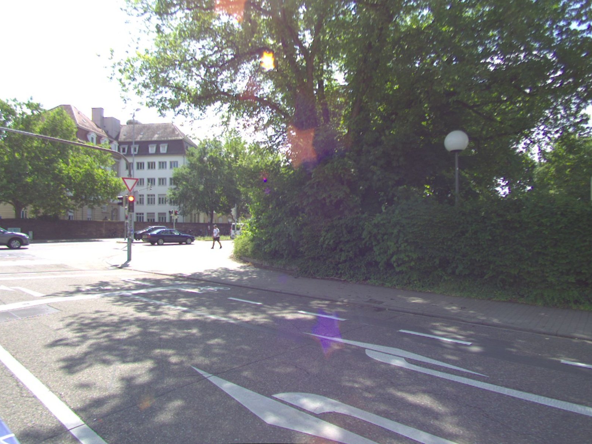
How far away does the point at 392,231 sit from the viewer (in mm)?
9890

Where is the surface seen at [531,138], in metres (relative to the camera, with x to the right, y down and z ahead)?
(8.68, -2.99, 14.33)

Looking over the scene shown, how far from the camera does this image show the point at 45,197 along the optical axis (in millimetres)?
37470

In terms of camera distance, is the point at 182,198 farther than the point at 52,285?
Yes

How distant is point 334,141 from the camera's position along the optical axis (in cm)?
1110

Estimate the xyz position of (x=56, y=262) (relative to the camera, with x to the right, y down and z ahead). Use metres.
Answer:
(-10.79, 1.78, 15.89)

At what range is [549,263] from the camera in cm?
793

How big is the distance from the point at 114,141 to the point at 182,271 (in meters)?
65.9

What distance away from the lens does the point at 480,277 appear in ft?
28.7

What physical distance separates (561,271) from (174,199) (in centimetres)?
5745

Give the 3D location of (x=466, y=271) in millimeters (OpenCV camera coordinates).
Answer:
(3864, 1089, 8695)

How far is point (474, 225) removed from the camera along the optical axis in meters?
8.51

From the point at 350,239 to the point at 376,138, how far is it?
14.0 feet

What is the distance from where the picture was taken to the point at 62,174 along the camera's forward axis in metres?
38.6

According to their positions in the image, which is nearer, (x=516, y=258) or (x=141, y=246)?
(x=516, y=258)

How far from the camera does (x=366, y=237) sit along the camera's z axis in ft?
34.8

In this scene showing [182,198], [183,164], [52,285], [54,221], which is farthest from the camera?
[183,164]

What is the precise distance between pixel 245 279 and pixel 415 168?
6.05 meters

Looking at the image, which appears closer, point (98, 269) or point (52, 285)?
point (52, 285)

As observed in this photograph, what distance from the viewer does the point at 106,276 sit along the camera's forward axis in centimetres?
1169

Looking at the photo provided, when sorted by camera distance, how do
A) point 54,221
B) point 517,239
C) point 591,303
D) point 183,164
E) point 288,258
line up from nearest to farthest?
point 591,303
point 517,239
point 288,258
point 54,221
point 183,164

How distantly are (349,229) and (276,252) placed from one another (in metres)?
3.95

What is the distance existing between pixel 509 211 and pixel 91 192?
1723 inches
